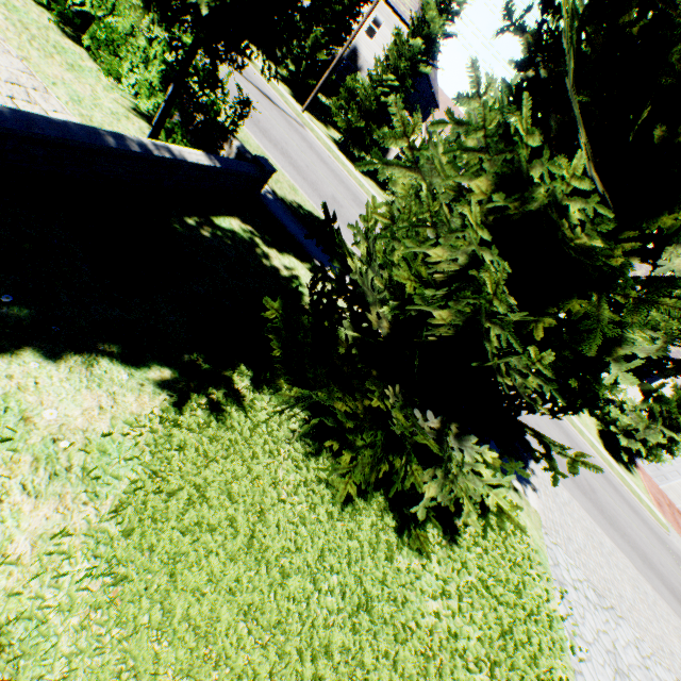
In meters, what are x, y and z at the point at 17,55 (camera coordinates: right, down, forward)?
(-5.30, -4.67, 5.59)

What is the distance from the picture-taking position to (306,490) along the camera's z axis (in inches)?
168

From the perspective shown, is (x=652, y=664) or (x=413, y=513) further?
(x=652, y=664)

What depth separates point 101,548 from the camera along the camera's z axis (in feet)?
8.68

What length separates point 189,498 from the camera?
328cm

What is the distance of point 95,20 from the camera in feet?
24.6

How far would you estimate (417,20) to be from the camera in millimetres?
19281

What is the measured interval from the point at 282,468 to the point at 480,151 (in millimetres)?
4045

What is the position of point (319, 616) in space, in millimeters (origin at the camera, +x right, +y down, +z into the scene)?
(-208, 2762, 3406)

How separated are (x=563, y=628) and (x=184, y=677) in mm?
7286

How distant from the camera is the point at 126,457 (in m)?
3.14

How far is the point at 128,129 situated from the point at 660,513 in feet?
113

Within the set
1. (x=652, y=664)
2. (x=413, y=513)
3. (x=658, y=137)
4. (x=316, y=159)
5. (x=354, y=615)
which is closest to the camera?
(x=658, y=137)

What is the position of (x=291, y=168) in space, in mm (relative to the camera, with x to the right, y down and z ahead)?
(-1822, -6328, 12539)

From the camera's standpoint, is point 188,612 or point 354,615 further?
point 354,615

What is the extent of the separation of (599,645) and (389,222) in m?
9.44

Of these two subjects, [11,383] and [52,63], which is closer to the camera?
[11,383]

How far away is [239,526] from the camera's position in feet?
11.2

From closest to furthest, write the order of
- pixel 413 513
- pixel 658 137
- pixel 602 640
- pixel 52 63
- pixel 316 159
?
pixel 658 137
pixel 413 513
pixel 52 63
pixel 602 640
pixel 316 159

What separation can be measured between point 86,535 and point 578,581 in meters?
10.3

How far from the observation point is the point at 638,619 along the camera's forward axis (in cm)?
914

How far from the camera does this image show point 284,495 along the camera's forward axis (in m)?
4.04

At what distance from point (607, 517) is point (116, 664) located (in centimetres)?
1674
